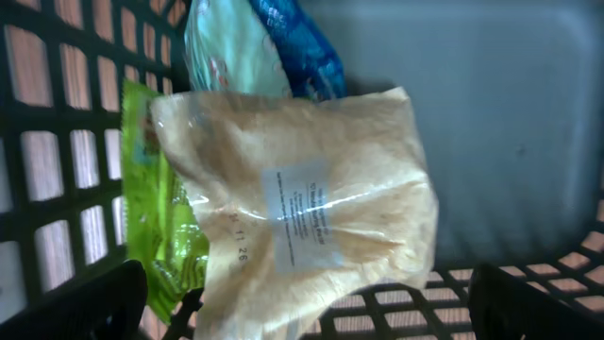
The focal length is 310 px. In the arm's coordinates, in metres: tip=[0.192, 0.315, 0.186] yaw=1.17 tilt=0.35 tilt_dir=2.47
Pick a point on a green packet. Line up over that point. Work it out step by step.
Green packet: at (168, 245)
Going straight down, the gripper lands at: (288, 218)
Error right in the image ≈ -0.072 m
Error up in the image ≈ -0.024 m
Image right, in the arm's axes = (cos(yaw), sin(yaw)) = (cos(1.17), sin(1.17)) = (0.390, 0.921)
Image up, in the arm's axes = (-sin(yaw), cos(yaw)) = (-0.921, 0.390)
Move = error right · image right + error up · image up = -0.072 · (0.390, 0.921) + (-0.024) · (-0.921, 0.390) = (-0.006, -0.076) m
Goal = tip + move = (0.192, 0.315) + (-0.006, -0.076) = (0.186, 0.239) m
Length of the move = √((-0.006)² + (-0.076)²) = 0.076 m
Lined up before the move (within 0.02 m)? 0.076 ≥ 0.02, so no
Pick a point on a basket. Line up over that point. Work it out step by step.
Basket: at (114, 37)
Going straight down, the gripper lands at: (288, 218)
Error right in the image ≈ -0.092 m
Error up in the image ≈ 0.095 m
Image right, in the arm's axes = (cos(yaw), sin(yaw)) = (cos(1.17), sin(1.17)) = (0.390, 0.921)
Image up, in the arm's axes = (-sin(yaw), cos(yaw)) = (-0.921, 0.390)
Move = error right · image right + error up · image up = -0.092 · (0.390, 0.921) + 0.095 · (-0.921, 0.390) = (-0.123, -0.048) m
Goal = tip + move = (0.192, 0.315) + (-0.123, -0.048) = (0.069, 0.267) m
Length of the move = √((-0.123)² + (-0.048)²) = 0.132 m
Lined up before the move (within 0.02 m)? 0.132 ≥ 0.02, so no
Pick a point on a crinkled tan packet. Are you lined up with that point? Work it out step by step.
Crinkled tan packet: at (300, 170)
Going straight down, the gripper lands at: (288, 218)
Error right in the image ≈ 0.007 m
Error up in the image ≈ 0.026 m
Image right, in the arm's axes = (cos(yaw), sin(yaw)) = (cos(1.17), sin(1.17)) = (0.390, 0.921)
Image up, in the arm's axes = (-sin(yaw), cos(yaw)) = (-0.921, 0.390)
Move = error right · image right + error up · image up = 0.007 · (0.390, 0.921) + 0.026 · (-0.921, 0.390) = (-0.021, 0.017) m
Goal = tip + move = (0.192, 0.315) + (-0.021, 0.017) = (0.171, 0.332) m
Length of the move = √((-0.021)² + 0.017²) = 0.027 m
Lined up (within 0.02 m)? 0.027 ≥ 0.02, so no
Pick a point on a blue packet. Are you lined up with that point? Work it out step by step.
Blue packet: at (313, 69)
Going straight down, the gripper lands at: (288, 218)
Error right in the image ≈ 0.021 m
Error up in the image ≈ 0.091 m
Image right, in the arm's axes = (cos(yaw), sin(yaw)) = (cos(1.17), sin(1.17)) = (0.390, 0.921)
Image up, in the arm's axes = (-sin(yaw), cos(yaw)) = (-0.921, 0.390)
Move = error right · image right + error up · image up = 0.021 · (0.390, 0.921) + 0.091 · (-0.921, 0.390) = (-0.076, 0.055) m
Goal = tip + move = (0.192, 0.315) + (-0.076, 0.055) = (0.116, 0.370) m
Length of the move = √((-0.076)² + 0.055²) = 0.094 m
Lined up (within 0.02 m)? 0.094 ≥ 0.02, so no
